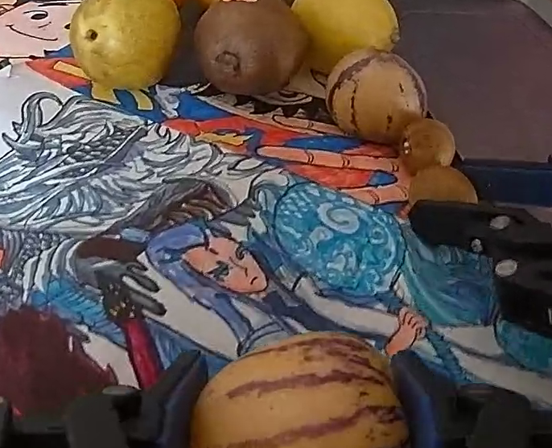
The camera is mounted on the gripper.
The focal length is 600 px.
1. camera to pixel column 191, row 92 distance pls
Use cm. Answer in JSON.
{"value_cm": 29.5}
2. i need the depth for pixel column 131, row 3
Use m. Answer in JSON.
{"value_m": 0.254}
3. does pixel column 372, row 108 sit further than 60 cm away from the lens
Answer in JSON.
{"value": false}
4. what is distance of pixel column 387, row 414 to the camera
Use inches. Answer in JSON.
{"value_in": 4.6}
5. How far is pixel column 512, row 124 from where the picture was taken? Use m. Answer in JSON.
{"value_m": 0.321}
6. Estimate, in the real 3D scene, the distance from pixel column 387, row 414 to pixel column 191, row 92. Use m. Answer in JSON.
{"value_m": 0.218}
